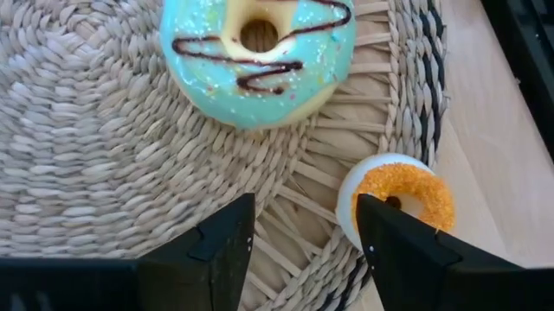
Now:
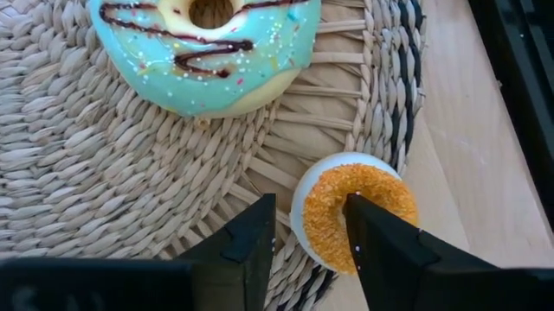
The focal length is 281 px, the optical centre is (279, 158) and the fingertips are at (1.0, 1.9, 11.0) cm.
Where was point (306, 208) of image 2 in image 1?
[353, 204]
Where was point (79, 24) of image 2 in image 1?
[142, 54]
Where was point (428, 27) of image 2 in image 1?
[448, 35]
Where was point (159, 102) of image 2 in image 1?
[222, 118]
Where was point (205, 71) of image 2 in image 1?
[263, 89]
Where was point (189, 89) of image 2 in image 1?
[249, 106]
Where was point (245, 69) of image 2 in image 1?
[297, 86]
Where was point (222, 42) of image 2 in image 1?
[275, 64]
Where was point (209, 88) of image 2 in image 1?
[266, 104]
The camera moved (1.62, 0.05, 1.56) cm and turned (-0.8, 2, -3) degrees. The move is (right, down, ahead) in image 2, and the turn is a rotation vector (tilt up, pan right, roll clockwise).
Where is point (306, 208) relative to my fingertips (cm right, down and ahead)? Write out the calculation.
Match in image 1: (353, 204)
Lens distortion: small
Corrected for the turn = (353, 204) rotated by (0.8, -2, 3) degrees = (340, 203)
Parallax in x = 340 - 306 = 34 px
Pixels from centre = 340 - 279 = 61 px
Depth = (focal length * move right - pixels from centre * move ahead) / parallax = (281 * 1.62 - 61 * 1.56) / 34 = (455.22 - 95.16) / 34 = 360.06 / 34 = 10.6 cm
Right of the camera = (x - centre x) * depth / focal length = (306 - 279) * 10.6 / 281 = 1.0 cm
Down from the camera = (y - centre y) * depth / focal length = (208 - 158) * 10.6 / 281 = 1.9 cm
Offset = (right, down, depth) - fingertips = (1.0, 1.9, 10.6) - (1.0, 1.9, 11.0) = (0.0, 0.0, -0.4) cm
Between the fingers? yes
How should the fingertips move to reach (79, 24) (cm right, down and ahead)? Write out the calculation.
Match in image 1: (142, 54)
Lens distortion: small
Corrected for the turn = (142, 54) rotated by (0.8, -2, 3) degrees = (135, 40)
Parallax in x = 135 - 79 = 56 px
Pixels from centre = 135 - 279 = -144 px
Depth = (focal length * move right - pixels from centre * move ahead) / parallax = (281 * 1.62 - (-144) * 1.56) / 56 = (455.22 - (-224.64)) / 56 = 679.86 / 56 = 12.1 cm
Right of the camera: about -8.8 cm
Down from the camera: about -5.9 cm
Offset = (right, down, depth) - fingertips = (-8.8, -5.9, 12.1) - (1.0, 1.9, 11.0) = (-9.8, -7.8, 1.1) cm
Between the fingers? no
